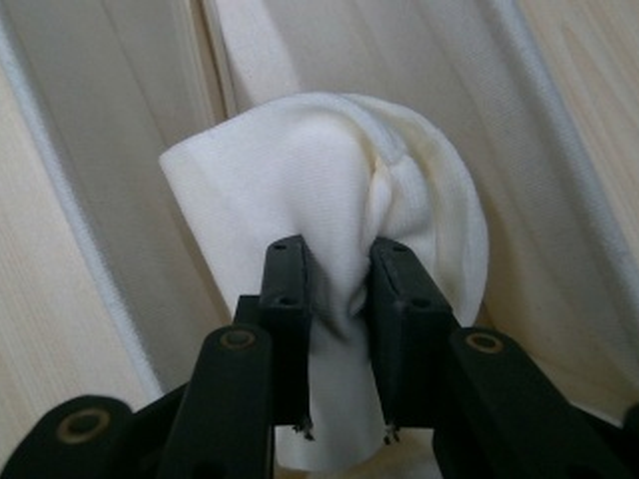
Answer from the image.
How far from the camera would you say pixel [50, 230] is? I need it in inches. A rough figure will do.
About 7 inches.

What's the depth of pixel [200, 34] in this frame? I need it in inches. A rough figure will do.
Pixel [200, 34] sits about 7 inches away.

Pixel [392, 94] vs pixel [326, 308], which is nearer the lens?
Pixel [326, 308] is nearer.

